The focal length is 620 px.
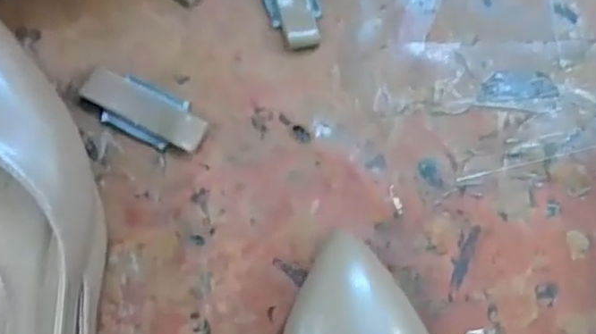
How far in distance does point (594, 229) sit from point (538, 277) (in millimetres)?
42

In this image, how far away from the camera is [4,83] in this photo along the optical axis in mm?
293

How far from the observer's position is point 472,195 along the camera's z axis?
0.334 m

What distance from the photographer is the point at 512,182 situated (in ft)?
1.098

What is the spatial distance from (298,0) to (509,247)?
17.9 centimetres

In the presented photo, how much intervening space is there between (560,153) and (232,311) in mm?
199

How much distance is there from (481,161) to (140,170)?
0.184 m

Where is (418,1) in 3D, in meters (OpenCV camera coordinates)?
(0.070, -0.095, 0.355)

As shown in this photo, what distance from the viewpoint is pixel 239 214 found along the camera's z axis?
34.2cm

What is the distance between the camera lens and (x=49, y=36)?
0.363m

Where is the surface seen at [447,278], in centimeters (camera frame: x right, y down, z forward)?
(8.2, 6.1, 33.0)

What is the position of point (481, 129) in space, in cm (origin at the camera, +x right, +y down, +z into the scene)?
(10.3, -2.1, 34.1)

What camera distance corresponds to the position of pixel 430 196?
33.6cm

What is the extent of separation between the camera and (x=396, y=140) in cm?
34.2

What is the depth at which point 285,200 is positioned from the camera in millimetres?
342

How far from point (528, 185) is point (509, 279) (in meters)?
0.054

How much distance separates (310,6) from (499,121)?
4.87 inches

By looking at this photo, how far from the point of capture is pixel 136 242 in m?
0.342
